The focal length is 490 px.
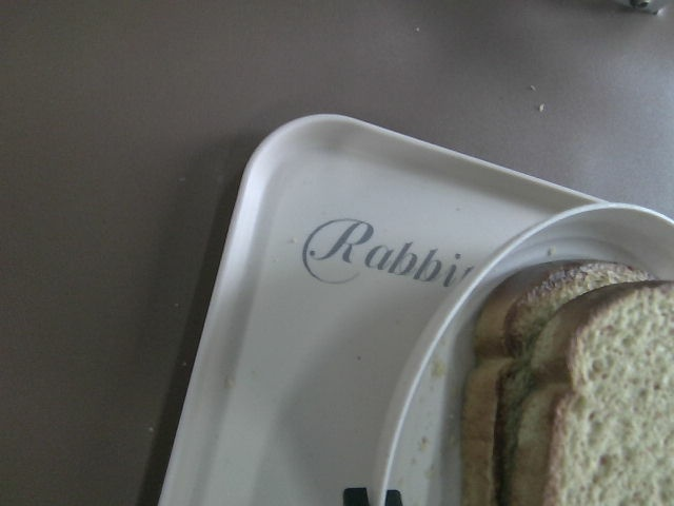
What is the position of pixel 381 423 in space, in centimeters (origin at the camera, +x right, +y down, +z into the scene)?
(1.7, 6.4, 18.7)

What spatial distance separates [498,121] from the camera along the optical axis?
0.21 meters

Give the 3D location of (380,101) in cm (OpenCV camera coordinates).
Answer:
(1.8, -6.3, 20.1)

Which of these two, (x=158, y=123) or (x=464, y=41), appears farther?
(x=464, y=41)

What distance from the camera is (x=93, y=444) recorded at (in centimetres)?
16.2

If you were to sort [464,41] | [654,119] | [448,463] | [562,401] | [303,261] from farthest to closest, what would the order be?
[654,119]
[464,41]
[303,261]
[448,463]
[562,401]

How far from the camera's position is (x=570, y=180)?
22.2 centimetres

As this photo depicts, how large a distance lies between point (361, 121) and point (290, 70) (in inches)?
1.39

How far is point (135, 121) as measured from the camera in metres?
0.17

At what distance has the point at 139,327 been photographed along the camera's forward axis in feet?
0.55

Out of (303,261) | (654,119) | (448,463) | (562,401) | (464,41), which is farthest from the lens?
(654,119)

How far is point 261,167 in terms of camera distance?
17.7 centimetres

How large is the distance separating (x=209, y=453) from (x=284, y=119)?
12.5cm

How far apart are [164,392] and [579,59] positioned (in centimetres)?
23.1

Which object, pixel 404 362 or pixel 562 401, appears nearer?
pixel 562 401

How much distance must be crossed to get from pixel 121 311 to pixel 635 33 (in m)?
0.27

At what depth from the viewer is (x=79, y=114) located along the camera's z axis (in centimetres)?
17.0

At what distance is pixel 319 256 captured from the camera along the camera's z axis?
0.19 metres

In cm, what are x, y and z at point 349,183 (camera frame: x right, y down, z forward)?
(0.5, -2.8, 19.2)

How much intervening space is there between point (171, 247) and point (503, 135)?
14.7cm

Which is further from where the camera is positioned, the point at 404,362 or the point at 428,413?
the point at 404,362

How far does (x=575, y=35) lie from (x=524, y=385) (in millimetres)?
172

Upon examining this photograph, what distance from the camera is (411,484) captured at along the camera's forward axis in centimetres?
16.0
